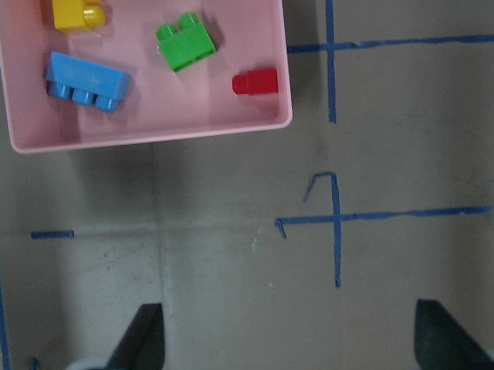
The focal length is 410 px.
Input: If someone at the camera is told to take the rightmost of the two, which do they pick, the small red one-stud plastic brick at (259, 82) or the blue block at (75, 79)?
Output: the small red one-stud plastic brick
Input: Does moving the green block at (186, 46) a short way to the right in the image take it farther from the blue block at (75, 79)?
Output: yes
